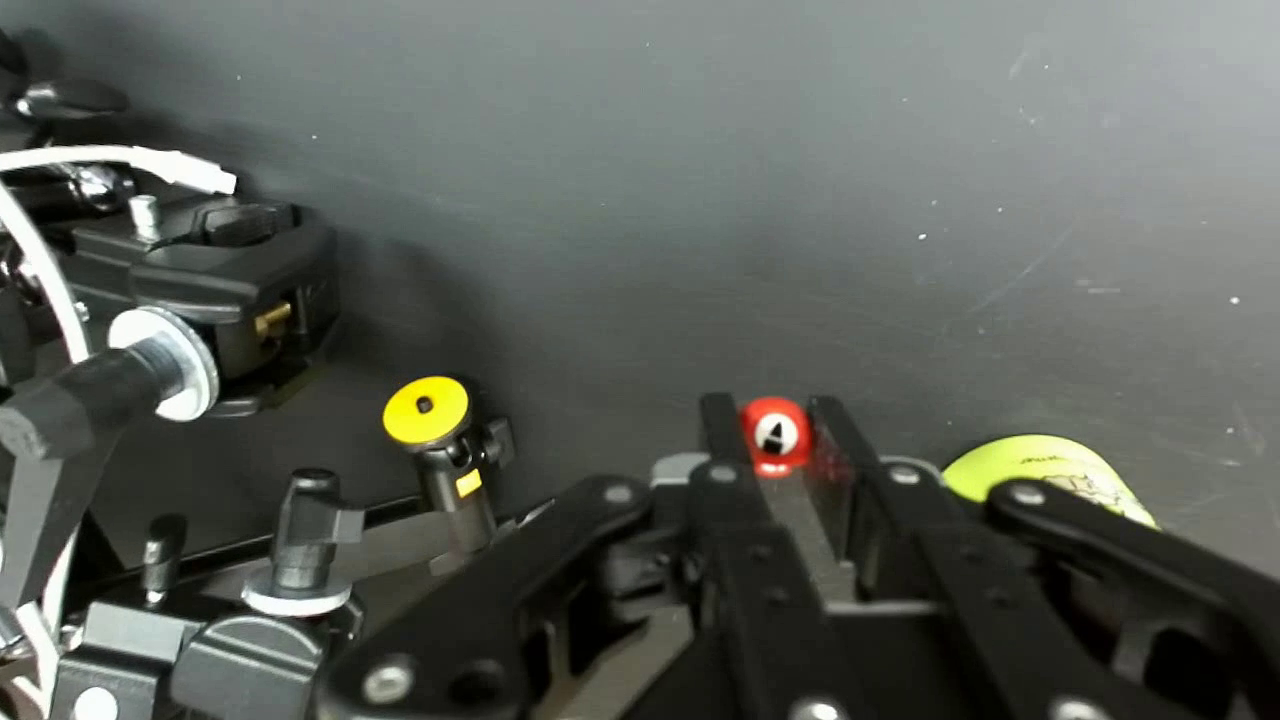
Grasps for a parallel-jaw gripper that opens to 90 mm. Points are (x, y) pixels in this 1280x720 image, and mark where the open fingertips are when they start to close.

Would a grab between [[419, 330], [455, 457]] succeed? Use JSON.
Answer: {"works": true}

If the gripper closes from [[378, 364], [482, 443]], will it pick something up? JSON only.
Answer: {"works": false, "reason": "blocked"}

